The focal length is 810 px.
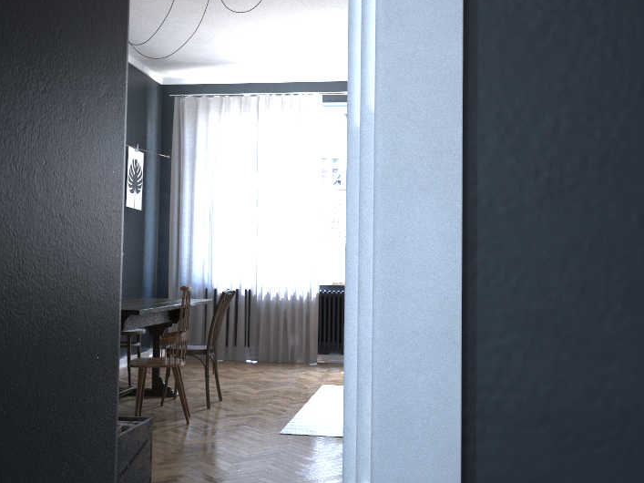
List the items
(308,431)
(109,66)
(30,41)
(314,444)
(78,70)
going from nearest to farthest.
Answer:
(30,41) < (78,70) < (109,66) < (314,444) < (308,431)

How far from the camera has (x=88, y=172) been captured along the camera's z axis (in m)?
2.64

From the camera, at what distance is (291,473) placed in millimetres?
3904

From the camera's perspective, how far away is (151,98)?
8461 mm

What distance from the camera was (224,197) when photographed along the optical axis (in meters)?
8.43

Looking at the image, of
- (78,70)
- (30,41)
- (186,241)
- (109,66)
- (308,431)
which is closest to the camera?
(30,41)

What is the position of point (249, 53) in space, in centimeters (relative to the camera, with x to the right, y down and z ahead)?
(-69, -179, 761)

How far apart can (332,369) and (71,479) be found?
17.6ft

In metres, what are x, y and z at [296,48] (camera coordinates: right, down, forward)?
(-0.24, -1.78, 7.43)

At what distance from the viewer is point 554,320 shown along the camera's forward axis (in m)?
0.70

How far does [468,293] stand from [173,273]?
26.1 ft

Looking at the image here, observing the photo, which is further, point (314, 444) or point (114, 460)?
point (314, 444)

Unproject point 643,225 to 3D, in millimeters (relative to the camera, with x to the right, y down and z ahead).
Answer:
(272, -14, 690)

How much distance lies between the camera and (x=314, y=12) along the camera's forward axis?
6.35 m

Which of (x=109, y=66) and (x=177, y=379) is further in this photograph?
(x=177, y=379)

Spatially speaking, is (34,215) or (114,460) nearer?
(34,215)

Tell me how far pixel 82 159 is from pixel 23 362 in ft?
2.29

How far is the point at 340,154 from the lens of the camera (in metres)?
8.67

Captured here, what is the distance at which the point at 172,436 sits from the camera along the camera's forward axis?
15.3 ft

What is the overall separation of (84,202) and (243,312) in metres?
5.81

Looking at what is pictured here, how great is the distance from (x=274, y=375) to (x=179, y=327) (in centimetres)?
215

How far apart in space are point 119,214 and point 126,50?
608mm

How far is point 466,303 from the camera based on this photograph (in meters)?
0.71
